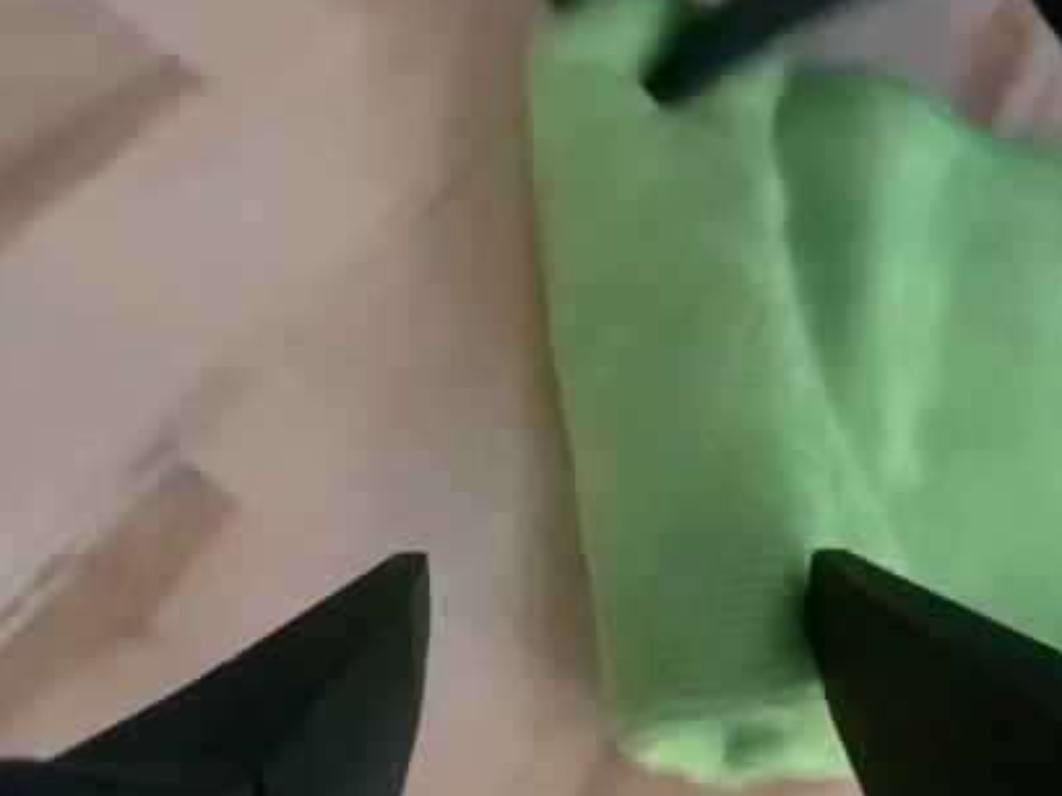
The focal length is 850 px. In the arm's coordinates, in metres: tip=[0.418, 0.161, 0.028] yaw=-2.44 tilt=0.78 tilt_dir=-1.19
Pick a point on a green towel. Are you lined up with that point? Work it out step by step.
Green towel: at (959, 352)
Going straight down, the gripper lands at: (541, 627)
Offset right in the image ≈ 0.094 m
Offset up in the image ≈ 0.063 m
Image right, in the arm's axes = (cos(yaw), sin(yaw)) = (cos(-2.44), sin(-2.44)) = (-0.764, -0.645)
Image up, in the arm's axes = (-sin(yaw), cos(yaw)) = (0.645, -0.764)
Move = offset right * image right + offset up * image up = 0.094 * (-0.764, -0.645) + 0.063 * (0.645, -0.764) = (-0.031, -0.109) m
Target = tip + move = (0.418, 0.161) + (-0.031, -0.109) = (0.387, 0.052) m
Distance to move = sqrt((-0.031)^2 + (-0.109)^2) = 0.113 m
Lined up (within 0.02 m)? 0.113 >= 0.02, so no
